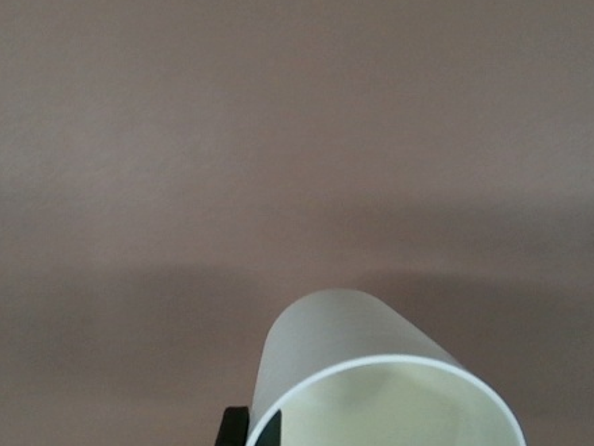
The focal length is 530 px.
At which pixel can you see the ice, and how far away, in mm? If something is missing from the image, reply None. None
Can you see the cup? Yes
